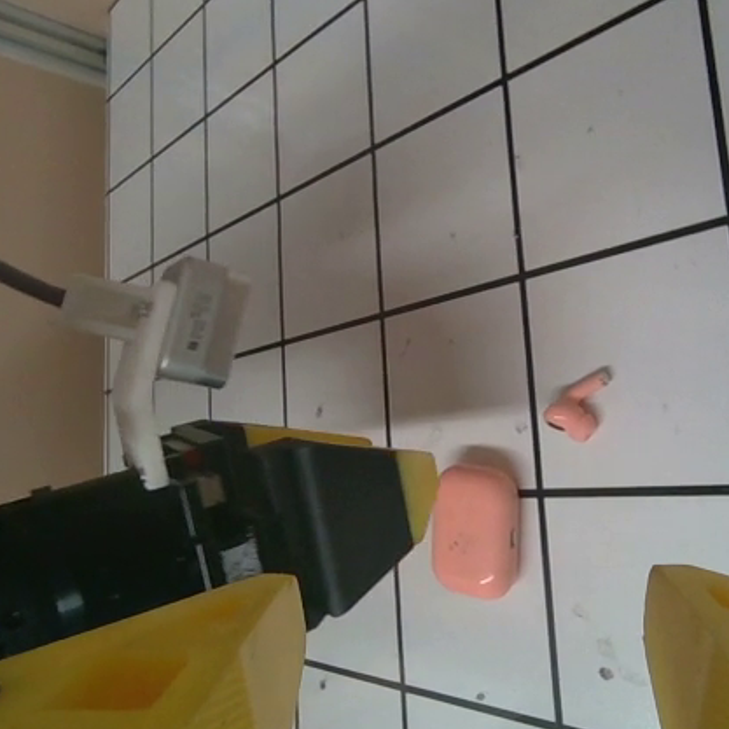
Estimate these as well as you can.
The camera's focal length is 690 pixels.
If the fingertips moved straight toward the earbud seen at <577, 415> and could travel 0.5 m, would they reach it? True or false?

True

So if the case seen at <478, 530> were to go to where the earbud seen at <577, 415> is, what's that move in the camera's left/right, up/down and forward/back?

Right by 0.041 m, up by 0.053 m, back by 0.018 m

